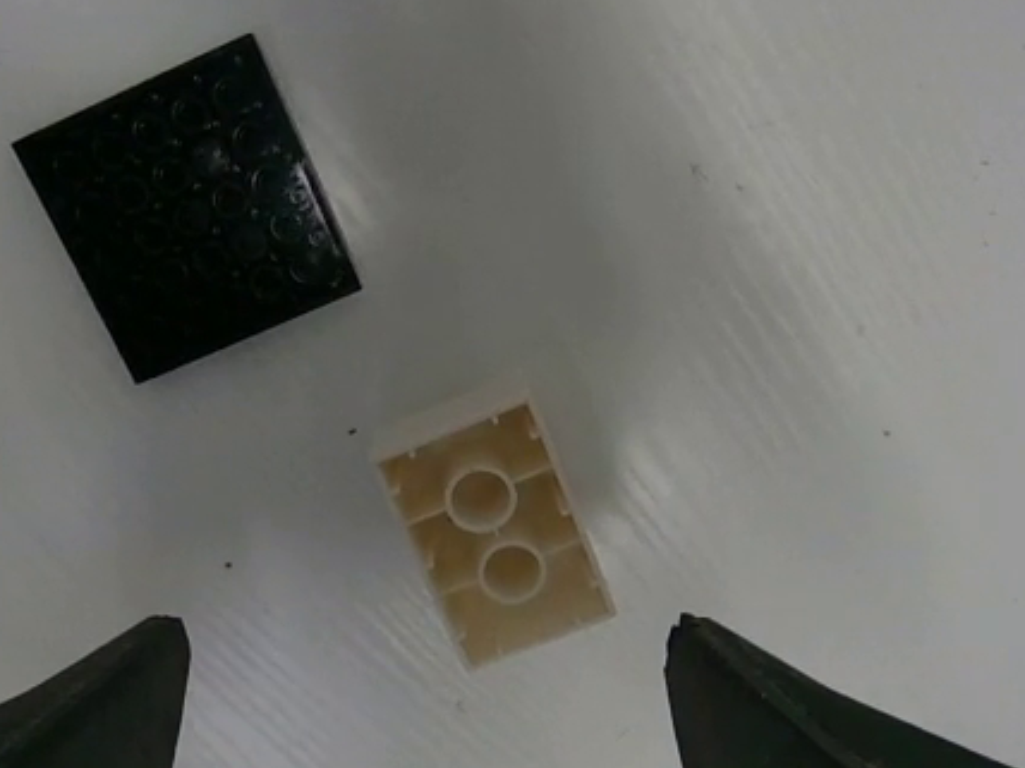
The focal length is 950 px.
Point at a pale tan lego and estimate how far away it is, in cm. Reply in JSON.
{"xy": [480, 494], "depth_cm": 17.5}
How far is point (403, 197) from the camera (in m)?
0.18
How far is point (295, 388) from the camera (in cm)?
18.8
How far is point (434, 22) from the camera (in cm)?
16.6
